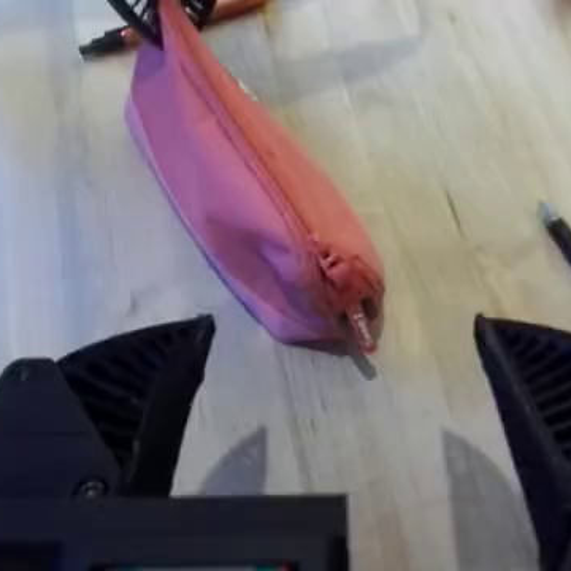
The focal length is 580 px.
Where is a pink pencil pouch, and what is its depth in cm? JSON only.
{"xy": [264, 211], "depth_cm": 28.4}
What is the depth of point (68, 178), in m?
0.382
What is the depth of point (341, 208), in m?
0.305
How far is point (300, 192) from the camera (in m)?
0.288
